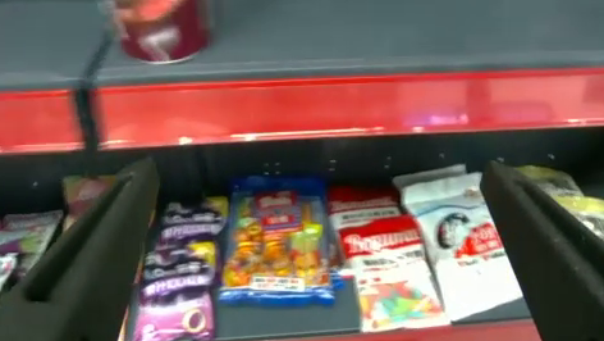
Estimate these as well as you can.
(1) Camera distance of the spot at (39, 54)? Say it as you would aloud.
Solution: Thirty-one centimetres.
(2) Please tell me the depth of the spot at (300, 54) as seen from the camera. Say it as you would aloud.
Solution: Thirty centimetres.
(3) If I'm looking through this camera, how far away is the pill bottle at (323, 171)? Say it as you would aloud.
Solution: Not in frame.
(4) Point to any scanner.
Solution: Not in view.
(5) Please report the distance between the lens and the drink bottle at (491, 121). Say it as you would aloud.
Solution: Can't see any drink bottle.
